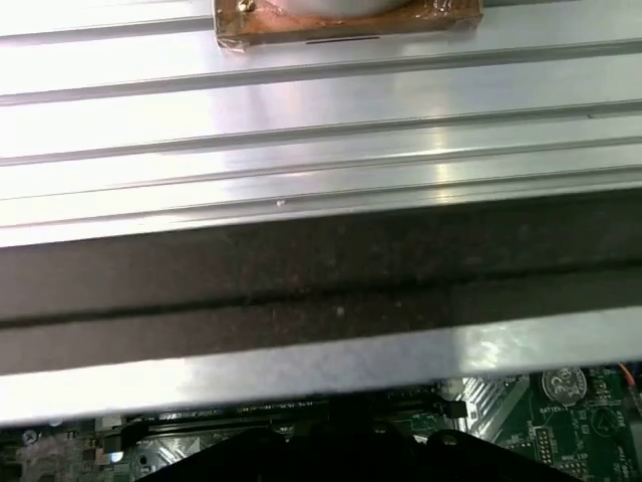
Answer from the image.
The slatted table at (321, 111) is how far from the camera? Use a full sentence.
The distance from the camera to the slatted table at (321, 111) is 0.23 metres.

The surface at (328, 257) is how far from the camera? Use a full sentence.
The distance from the camera to the surface at (328, 257) is 0.04 metres.

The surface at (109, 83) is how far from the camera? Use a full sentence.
The distance from the camera to the surface at (109, 83) is 0.23 metres.

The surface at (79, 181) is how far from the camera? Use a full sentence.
The distance from the camera to the surface at (79, 181) is 0.23 metres.

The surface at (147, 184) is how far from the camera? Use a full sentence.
The distance from the camera to the surface at (147, 184) is 0.23 metres.

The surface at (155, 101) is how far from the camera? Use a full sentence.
The distance from the camera to the surface at (155, 101) is 0.23 metres.

